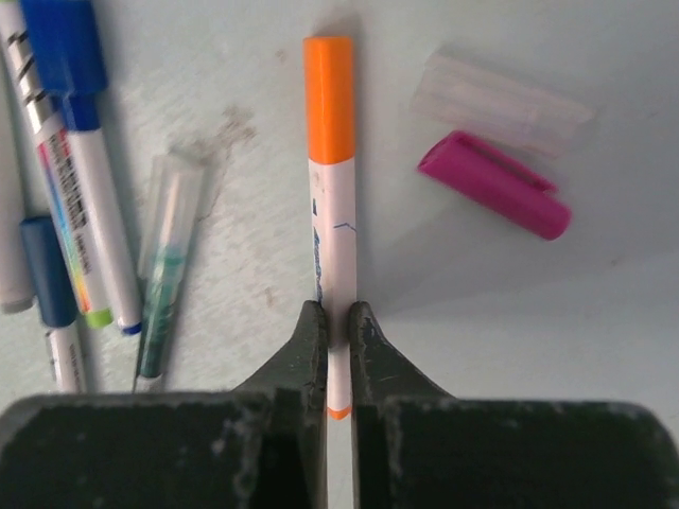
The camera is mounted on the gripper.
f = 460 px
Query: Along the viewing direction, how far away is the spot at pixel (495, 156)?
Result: about 120 mm
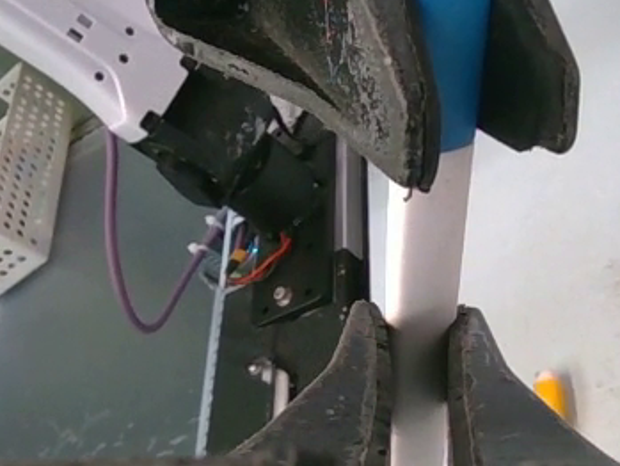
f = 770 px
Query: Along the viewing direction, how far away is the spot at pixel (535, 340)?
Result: about 415 mm
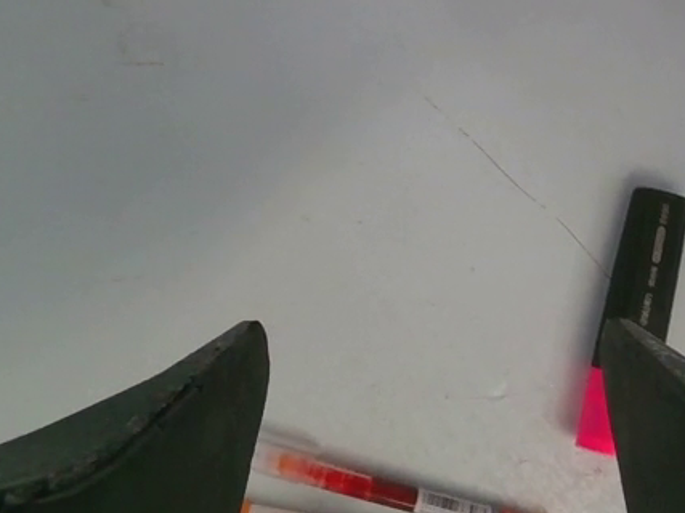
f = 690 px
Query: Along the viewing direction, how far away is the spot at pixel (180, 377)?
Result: about 113 mm
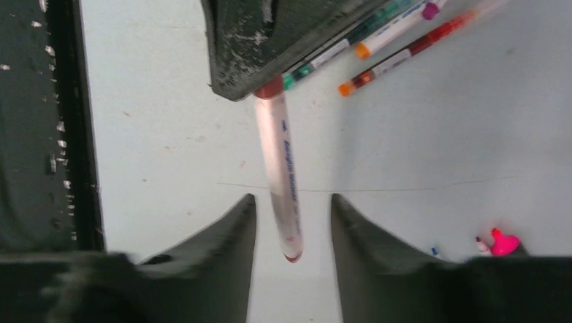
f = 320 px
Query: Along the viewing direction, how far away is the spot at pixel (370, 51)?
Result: about 225 mm
